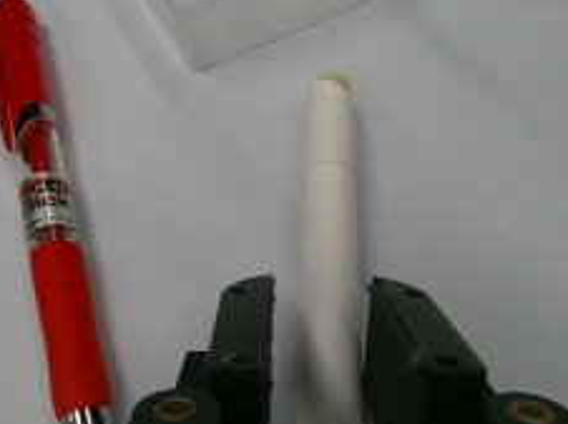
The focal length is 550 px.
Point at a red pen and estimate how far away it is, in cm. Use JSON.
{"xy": [79, 385], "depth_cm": 11.1}
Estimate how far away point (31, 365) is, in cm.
12.0
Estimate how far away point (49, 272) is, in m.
0.119
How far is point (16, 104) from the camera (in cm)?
13.9
